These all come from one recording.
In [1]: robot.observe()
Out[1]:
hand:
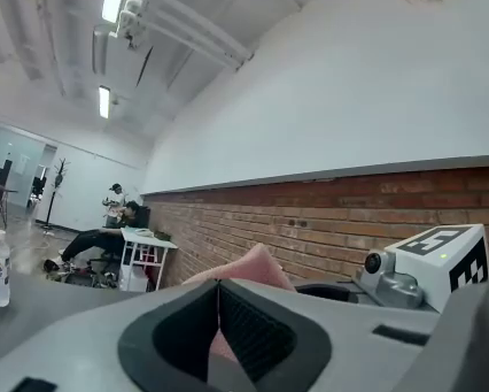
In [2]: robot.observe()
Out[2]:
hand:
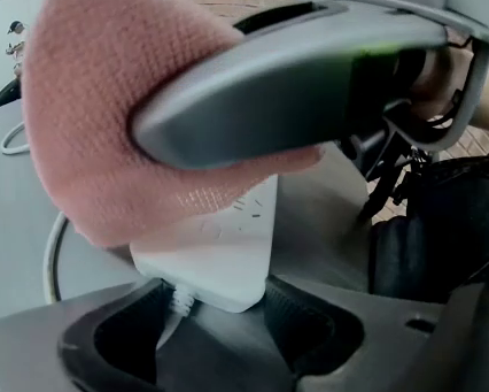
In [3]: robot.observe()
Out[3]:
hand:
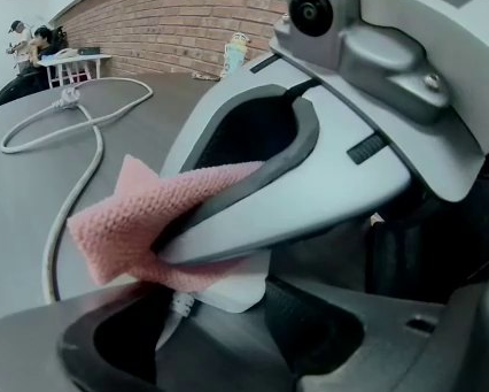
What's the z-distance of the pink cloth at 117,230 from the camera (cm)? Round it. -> 5 centimetres.
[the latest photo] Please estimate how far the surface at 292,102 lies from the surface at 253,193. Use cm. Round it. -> 6 centimetres.
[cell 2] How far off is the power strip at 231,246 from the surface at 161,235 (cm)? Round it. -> 4 centimetres.
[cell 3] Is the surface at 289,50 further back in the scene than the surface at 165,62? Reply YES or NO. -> NO.
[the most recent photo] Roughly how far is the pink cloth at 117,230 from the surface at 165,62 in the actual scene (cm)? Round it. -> 131 centimetres.
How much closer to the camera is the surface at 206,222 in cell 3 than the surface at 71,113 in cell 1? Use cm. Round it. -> 294 centimetres.
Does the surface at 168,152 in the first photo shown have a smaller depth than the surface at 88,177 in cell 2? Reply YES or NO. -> NO.
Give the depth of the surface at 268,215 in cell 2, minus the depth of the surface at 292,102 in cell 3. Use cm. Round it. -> 5 centimetres.
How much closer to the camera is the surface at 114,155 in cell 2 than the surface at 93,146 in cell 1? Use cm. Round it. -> 341 centimetres.
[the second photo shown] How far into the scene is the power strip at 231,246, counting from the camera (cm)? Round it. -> 11 centimetres.
